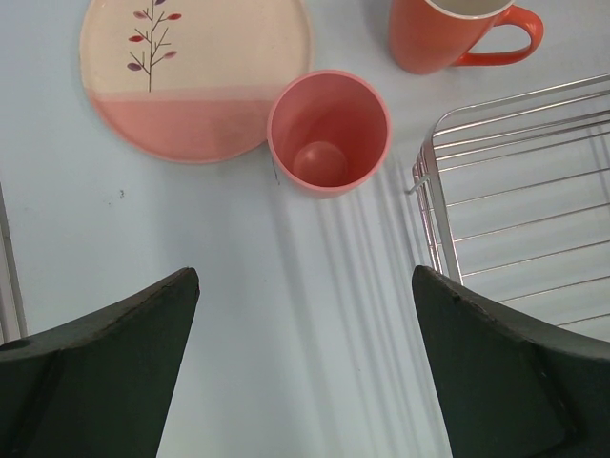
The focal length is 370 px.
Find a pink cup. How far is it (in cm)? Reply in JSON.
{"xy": [329, 119], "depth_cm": 29.4}
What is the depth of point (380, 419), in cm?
32.7
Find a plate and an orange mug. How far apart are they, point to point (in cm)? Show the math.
Plate: pixel (185, 76), depth ≈ 33.5 cm
Orange mug: pixel (433, 32), depth ≈ 26.8 cm
Gap in the image plane ≈ 20.2 cm
Depth gap = 33.5 - 26.8 = 6.7 cm
Distance = √(gap in the image plane² + depth gap²) = √(20.2² + 6.7²) = 21.3 cm
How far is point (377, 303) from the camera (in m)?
0.333
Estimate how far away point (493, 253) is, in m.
0.337
